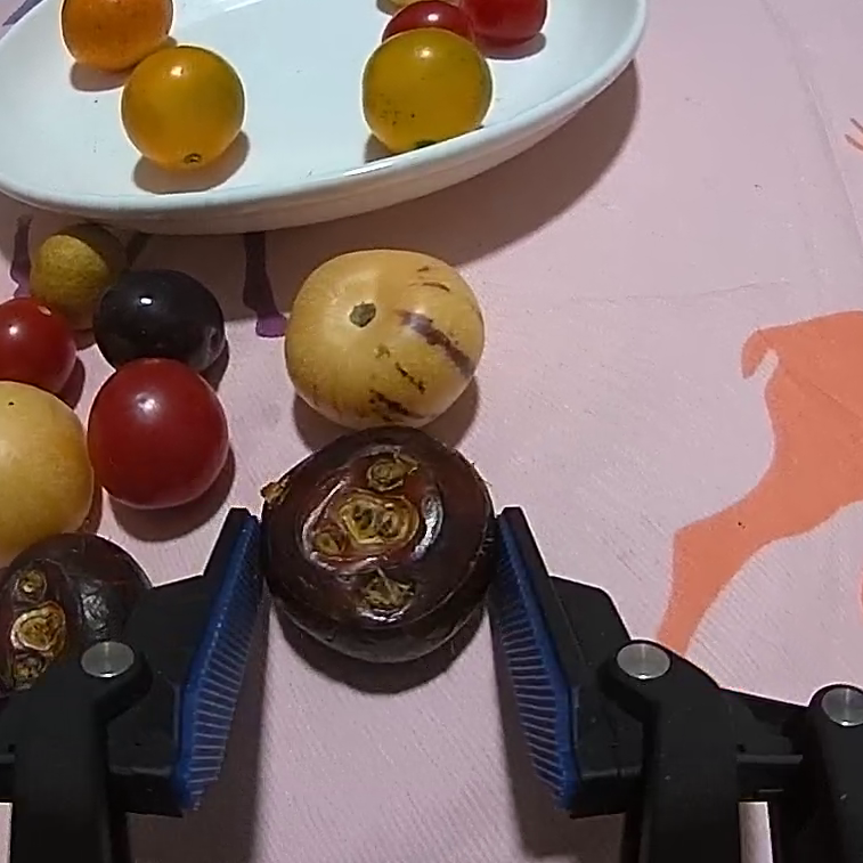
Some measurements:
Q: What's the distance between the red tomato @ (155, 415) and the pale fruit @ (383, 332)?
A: 1.9 inches
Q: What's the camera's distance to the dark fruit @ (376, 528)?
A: 4.5 inches
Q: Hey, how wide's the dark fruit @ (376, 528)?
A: 1.5 inches
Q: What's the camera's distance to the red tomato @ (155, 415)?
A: 5.3 inches
